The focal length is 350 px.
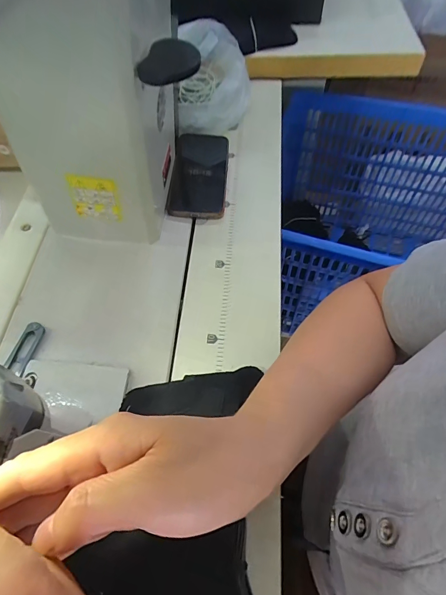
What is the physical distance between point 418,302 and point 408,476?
4.86 inches

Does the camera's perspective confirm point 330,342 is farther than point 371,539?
Yes

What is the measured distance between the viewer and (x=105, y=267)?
41.2 cm

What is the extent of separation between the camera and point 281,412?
188mm

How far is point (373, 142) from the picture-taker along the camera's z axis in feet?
2.940

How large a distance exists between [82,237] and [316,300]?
544 millimetres

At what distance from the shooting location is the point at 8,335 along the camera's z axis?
0.377m

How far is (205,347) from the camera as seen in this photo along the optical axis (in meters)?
0.382

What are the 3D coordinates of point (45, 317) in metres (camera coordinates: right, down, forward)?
(-0.192, 0.022, 0.381)

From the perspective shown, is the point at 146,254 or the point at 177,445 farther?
the point at 146,254

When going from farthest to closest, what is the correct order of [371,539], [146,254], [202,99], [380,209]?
[380,209] > [202,99] > [146,254] > [371,539]

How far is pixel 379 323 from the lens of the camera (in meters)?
0.294

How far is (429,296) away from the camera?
0.812 feet

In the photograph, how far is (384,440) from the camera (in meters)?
0.208

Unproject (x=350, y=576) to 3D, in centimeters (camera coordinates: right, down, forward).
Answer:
(7.0, 15.3, 19.4)

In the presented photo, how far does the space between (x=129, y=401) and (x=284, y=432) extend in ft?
0.635

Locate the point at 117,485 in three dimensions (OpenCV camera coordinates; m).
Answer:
(-0.043, 0.076, 0.144)

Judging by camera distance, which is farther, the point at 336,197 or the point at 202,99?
the point at 336,197

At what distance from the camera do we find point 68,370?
0.352 meters

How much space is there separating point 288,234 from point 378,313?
36.0 cm

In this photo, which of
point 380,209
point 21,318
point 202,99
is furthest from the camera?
point 380,209

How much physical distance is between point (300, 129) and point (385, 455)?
34.61 inches

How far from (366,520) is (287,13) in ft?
2.241
